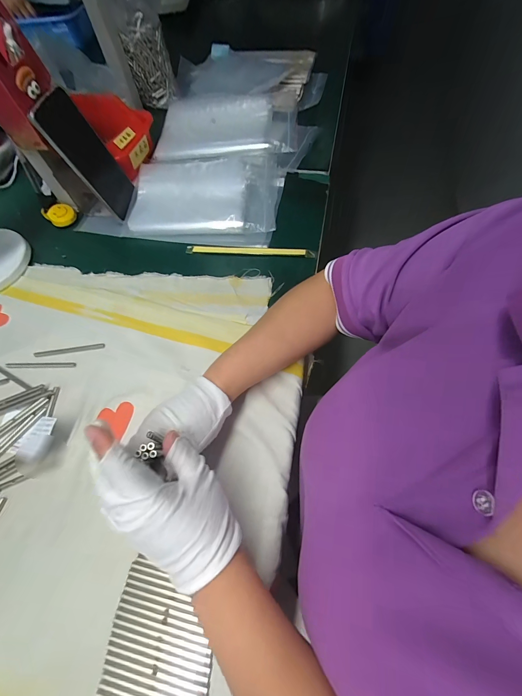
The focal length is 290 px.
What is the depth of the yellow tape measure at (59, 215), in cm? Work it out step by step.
Endpoints: (41, 213), (77, 213)
Physical size ≈ 6.2 cm
Size in the image = 77 - 41 = 36 px
Depth = focal length · physical size / size in the image = 290 · 6.2 / 36 = 49.9 cm
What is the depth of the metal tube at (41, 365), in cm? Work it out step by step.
Endpoints: (5, 365), (76, 365)
Physical size ≈ 9.2 cm
Size in the image = 76 - 5 = 71 px
Depth = focal length · physical size / size in the image = 290 · 9.2 / 71 = 37.6 cm
